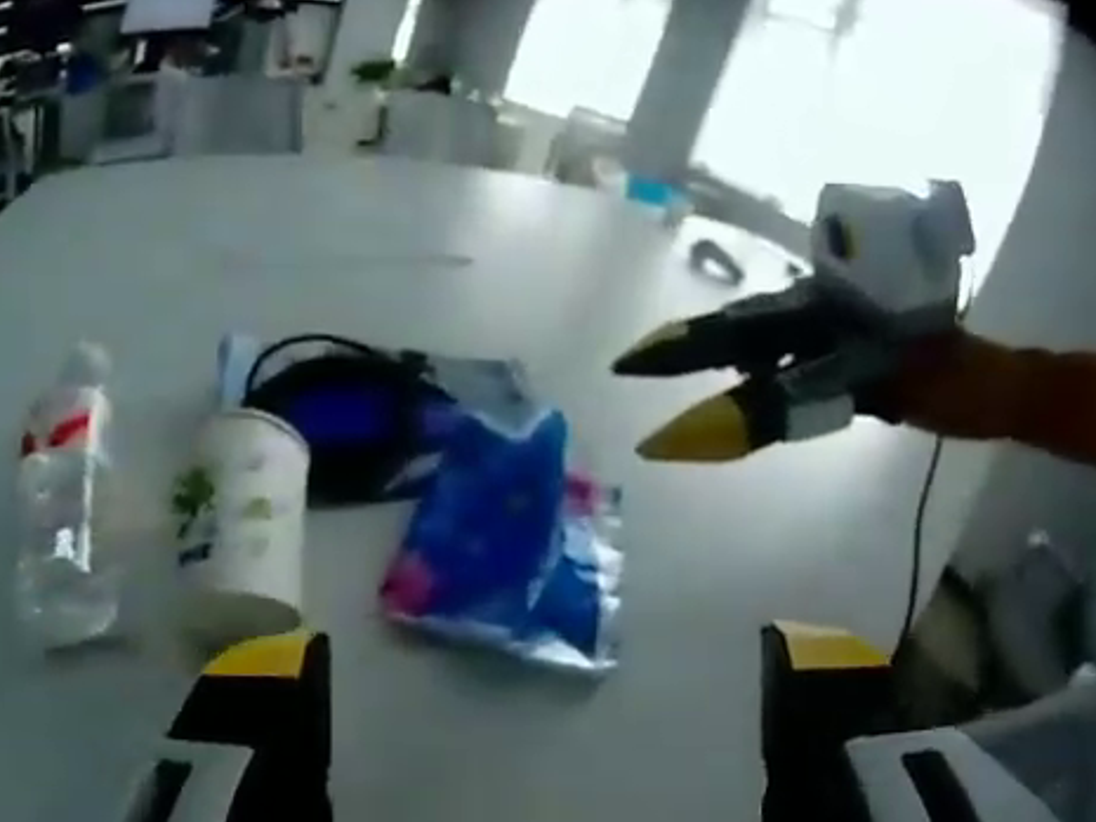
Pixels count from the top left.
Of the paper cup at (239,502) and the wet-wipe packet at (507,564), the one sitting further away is the wet-wipe packet.
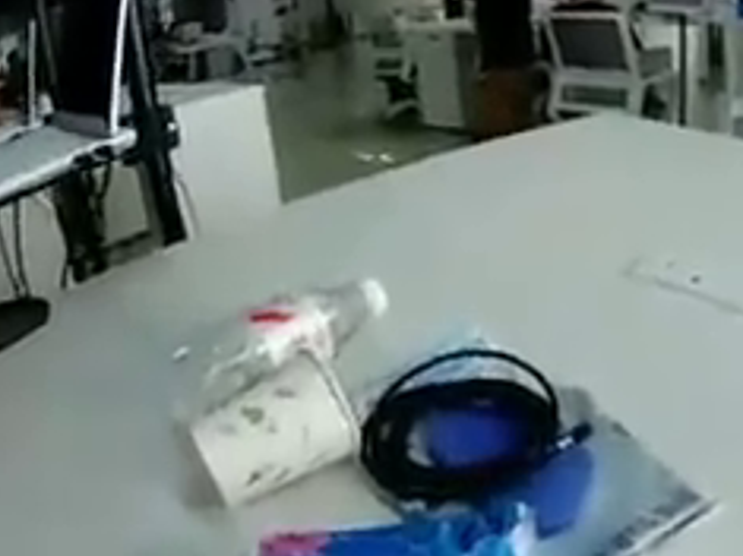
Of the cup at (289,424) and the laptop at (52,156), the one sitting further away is the laptop.
